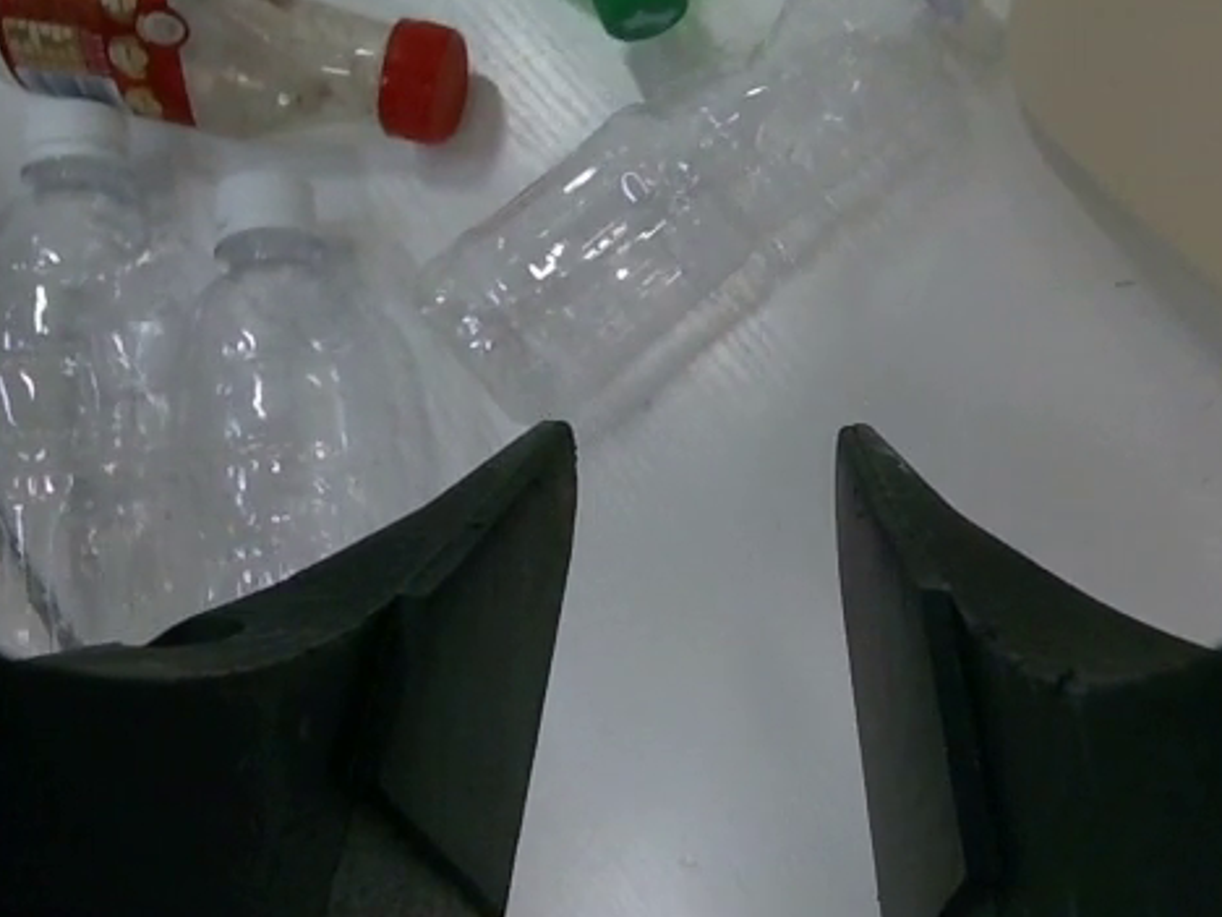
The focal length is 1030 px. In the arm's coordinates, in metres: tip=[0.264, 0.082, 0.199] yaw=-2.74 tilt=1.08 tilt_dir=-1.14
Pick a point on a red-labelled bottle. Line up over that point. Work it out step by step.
Red-labelled bottle: at (223, 53)
Where the gripper would land: (757, 495)
Error right in the image ≈ -0.167 m
Error up in the image ≈ 0.135 m
Image right, in the arm's axes = (cos(yaw), sin(yaw)) = (cos(-2.74), sin(-2.74)) = (-0.920, -0.391)
Image up, in the arm's axes = (-sin(yaw), cos(yaw)) = (0.391, -0.920)
Move = error right · image right + error up · image up = -0.167 · (-0.920, -0.391) + 0.135 · (0.391, -0.920) = (0.206, -0.059) m
Goal = tip + move = (0.264, 0.082) + (0.206, -0.059) = (0.470, 0.023) m
Distance to move = √(0.206² + (-0.059)²) = 0.214 m
Lined up before moving (within 0.02 m)? 0.214 ≥ 0.02, so no
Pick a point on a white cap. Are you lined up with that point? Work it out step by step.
White cap: at (257, 197)
Where the gripper would land: (757, 495)
Error right in the image ≈ -0.152 m
Error up in the image ≈ 0.088 m
Image right, in the arm's axes = (cos(yaw), sin(yaw)) = (cos(-2.74), sin(-2.74)) = (-0.920, -0.391)
Image up, in the arm's axes = (-sin(yaw), cos(yaw)) = (0.391, -0.920)
Move = error right · image right + error up · image up = -0.152 · (-0.920, -0.391) + 0.088 · (0.391, -0.920) = (0.174, -0.022) m
Goal = tip + move = (0.264, 0.082) + (0.174, -0.022) = (0.438, 0.060) m
Distance to move = √(0.174² + (-0.022)²) = 0.175 m
Lined up (within 0.02 m)? 0.175 ≥ 0.02, so no
